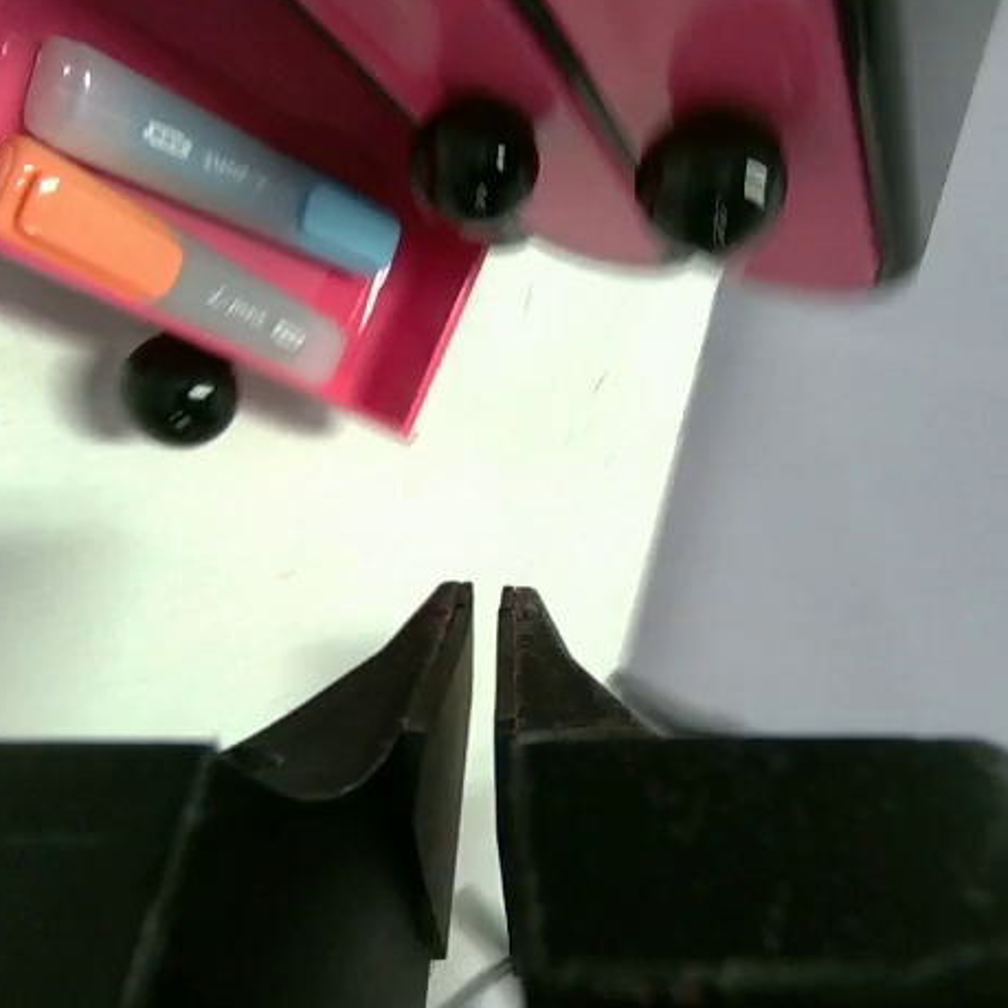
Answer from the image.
Q1. What distance separates the round black knob at (178, 387) from the camera? In mm, please. Reply in plain English.
A1. The depth of the round black knob at (178, 387) is 212 millimetres.

Q2. Give your best guess for how wide the round black knob at (178, 387) is. In mm, please. Reply in plain English.
A2. The width of the round black knob at (178, 387) is 28 millimetres.

